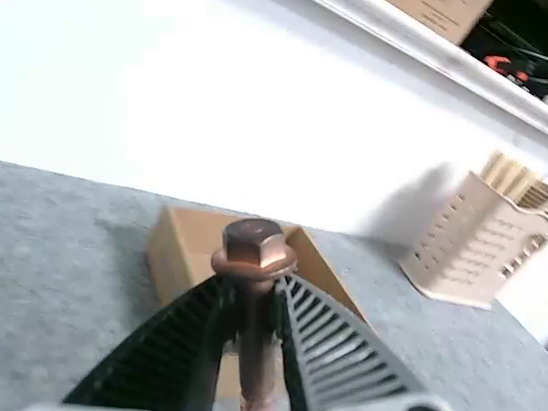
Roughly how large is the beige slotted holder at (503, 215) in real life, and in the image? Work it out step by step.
Actual span ≈ 19.2 cm
Edge pixels: (439, 298), (534, 177)
Span in the image = √((534 − 439)² + (298 − 177)²) = 154 px
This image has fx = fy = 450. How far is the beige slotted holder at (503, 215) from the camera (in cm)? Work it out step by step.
Distance = focal length × actual span / span in the image = 450 × 19.2 / 154 = 56.1 cm
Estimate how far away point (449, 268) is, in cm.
55.3
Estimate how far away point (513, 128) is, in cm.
61.7
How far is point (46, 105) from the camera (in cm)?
39.8
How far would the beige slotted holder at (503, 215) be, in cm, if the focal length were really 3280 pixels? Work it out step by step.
Distance = focal length × actual span / span in the image = 3280 × 19.2 / 154 = 408.9 cm
